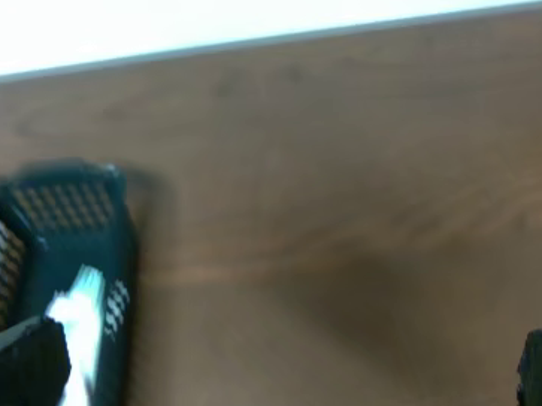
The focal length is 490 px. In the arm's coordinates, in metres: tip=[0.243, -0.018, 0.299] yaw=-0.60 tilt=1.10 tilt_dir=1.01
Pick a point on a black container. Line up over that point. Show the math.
Black container: at (42, 270)
Spot straight below the gripper: below the image
Offset right in the image ≈ -0.253 m
Offset up in the image ≈ 0.183 m
Image right, in the arm's axes = (cos(yaw), sin(yaw)) = (cos(-0.60), sin(-0.60)) = (0.825, -0.565)
Image up, in the arm's axes = (-sin(yaw), cos(yaw)) = (0.565, 0.825)
Move = offset right × image right + offset up × image up = -0.253 × (0.825, -0.565) + 0.183 × (0.565, 0.825) = (-0.105, 0.294) m
Goal = tip + move = (0.243, -0.018) + (-0.105, 0.294) = (0.138, 0.276) m
Distance to move = √((-0.105)² + 0.294²) = 0.312 m
Lined up before the move (within 0.02 m)? 0.312 ≥ 0.02, so no
